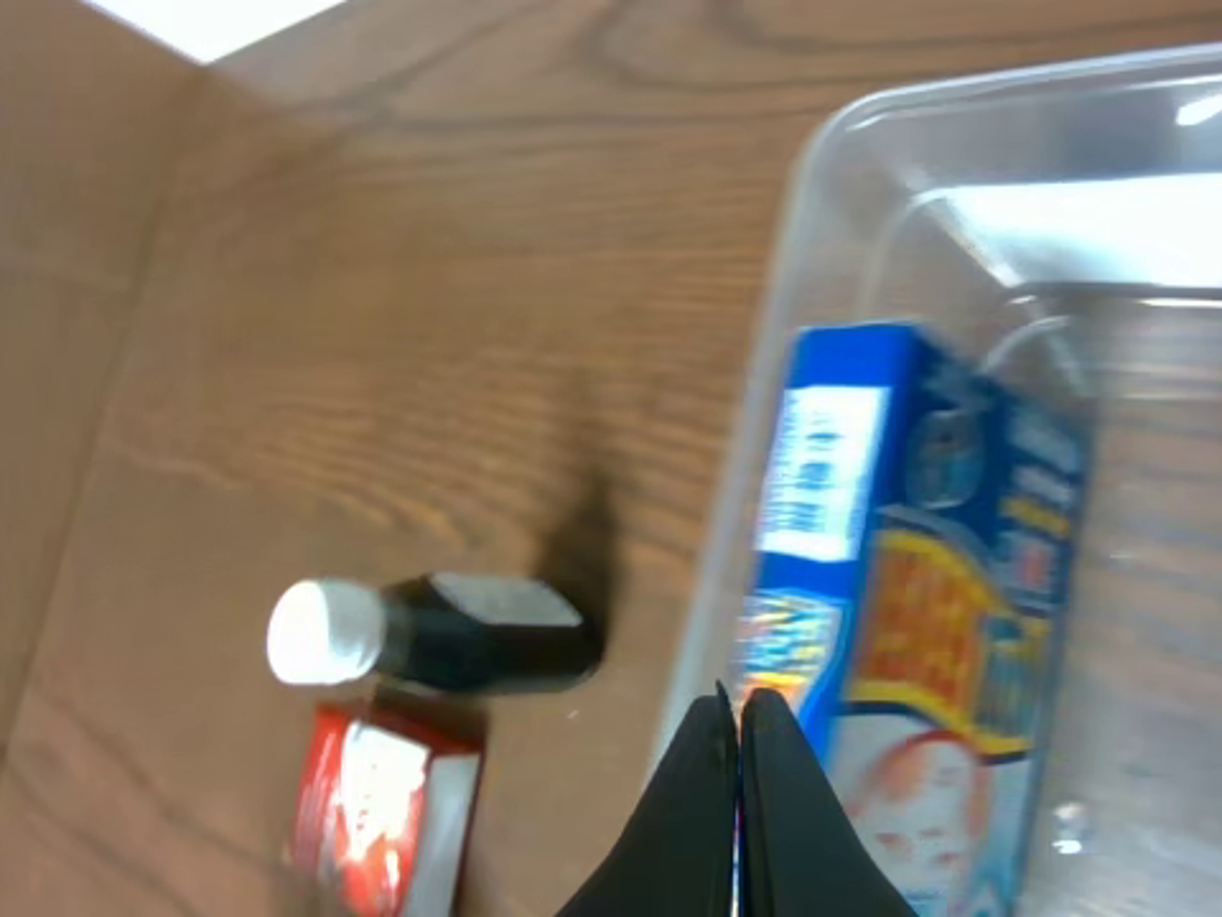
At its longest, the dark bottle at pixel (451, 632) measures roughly 0.112 m.
